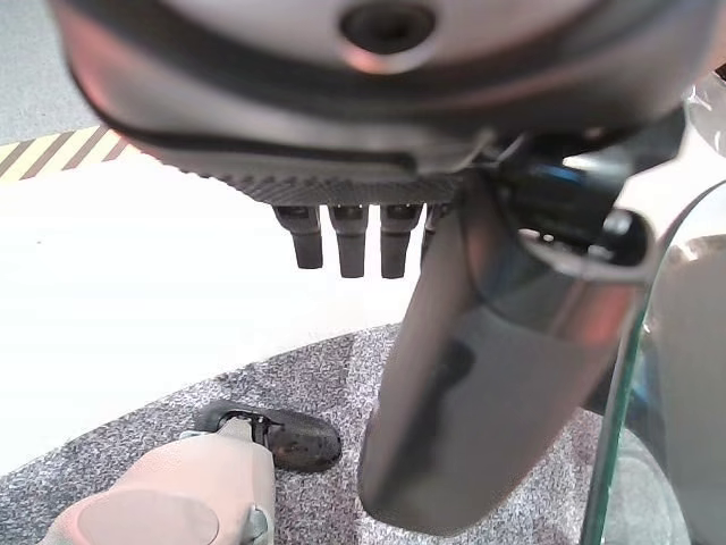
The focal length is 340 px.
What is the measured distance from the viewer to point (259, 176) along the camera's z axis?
0.221ft

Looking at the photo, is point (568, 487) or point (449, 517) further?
point (568, 487)

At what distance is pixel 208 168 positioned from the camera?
63 millimetres

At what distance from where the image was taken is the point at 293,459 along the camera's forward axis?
44.2 cm

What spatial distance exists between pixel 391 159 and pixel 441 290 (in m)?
0.023

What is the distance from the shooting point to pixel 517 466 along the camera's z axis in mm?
61

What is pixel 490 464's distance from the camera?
6.2 centimetres

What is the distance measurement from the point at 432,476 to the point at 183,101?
0.255 feet

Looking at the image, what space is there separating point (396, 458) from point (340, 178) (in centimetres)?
5.6

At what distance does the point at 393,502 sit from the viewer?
3.04 inches

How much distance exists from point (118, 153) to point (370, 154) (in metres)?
0.752

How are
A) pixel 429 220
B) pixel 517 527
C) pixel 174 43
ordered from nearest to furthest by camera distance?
pixel 174 43 → pixel 429 220 → pixel 517 527

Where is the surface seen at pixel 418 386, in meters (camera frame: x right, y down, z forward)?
(0.006, 0.017, 0.058)

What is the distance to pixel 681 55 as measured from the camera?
44 millimetres

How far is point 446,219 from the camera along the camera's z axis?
6.3cm

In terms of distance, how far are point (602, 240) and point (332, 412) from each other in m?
0.499

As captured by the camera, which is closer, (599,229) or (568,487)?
(599,229)

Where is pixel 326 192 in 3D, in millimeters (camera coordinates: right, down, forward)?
(-13, -22, 79)

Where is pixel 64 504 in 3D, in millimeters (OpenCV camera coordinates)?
(-383, 263, 405)

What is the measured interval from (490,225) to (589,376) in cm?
2.7

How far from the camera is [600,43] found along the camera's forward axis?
0.137ft

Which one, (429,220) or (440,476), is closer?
(440,476)

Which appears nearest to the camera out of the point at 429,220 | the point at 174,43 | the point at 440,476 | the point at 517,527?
the point at 174,43
